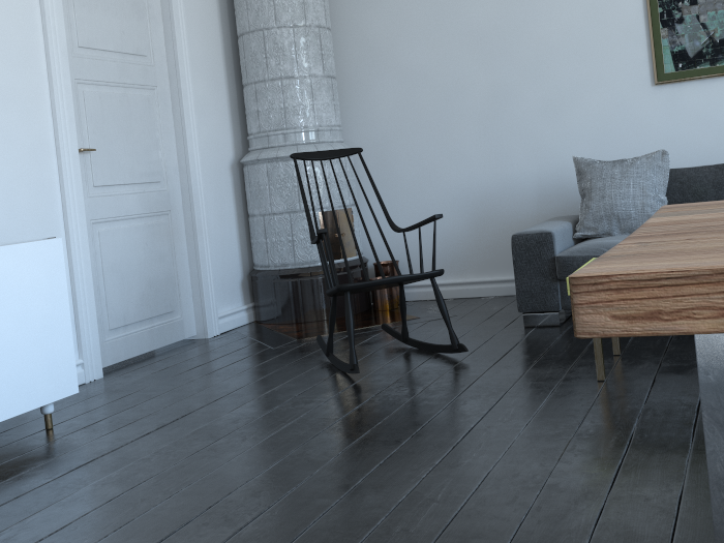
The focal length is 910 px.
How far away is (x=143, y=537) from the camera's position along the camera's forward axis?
2.39 m

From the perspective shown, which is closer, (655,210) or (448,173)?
(655,210)

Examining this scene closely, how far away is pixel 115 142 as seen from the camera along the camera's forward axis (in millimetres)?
4906

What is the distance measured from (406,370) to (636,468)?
64.2 inches

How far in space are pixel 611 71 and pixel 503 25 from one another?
749mm

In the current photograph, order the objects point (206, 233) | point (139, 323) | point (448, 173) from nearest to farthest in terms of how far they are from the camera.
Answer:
point (139, 323), point (206, 233), point (448, 173)

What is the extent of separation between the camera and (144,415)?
3717 mm

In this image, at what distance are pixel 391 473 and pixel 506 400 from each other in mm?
763

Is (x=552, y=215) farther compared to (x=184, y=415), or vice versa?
(x=552, y=215)

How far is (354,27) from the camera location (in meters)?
5.99

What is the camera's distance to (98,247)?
4.77 meters

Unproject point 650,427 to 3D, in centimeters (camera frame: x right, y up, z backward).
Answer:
(87, -47, -275)

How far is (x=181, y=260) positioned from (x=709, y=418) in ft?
14.9

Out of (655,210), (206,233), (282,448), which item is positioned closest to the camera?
(282,448)

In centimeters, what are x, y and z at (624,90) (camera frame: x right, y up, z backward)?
(158, 109, -534)

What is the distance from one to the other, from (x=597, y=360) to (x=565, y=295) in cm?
118

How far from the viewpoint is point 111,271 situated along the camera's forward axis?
15.9ft

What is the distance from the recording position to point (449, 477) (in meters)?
2.54

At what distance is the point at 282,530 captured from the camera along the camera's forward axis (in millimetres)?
2317

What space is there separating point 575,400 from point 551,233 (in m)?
1.51

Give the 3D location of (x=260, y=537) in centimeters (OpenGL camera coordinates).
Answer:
(-24, -64, -229)

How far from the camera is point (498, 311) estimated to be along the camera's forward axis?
17.2ft

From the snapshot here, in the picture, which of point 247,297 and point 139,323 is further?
point 247,297
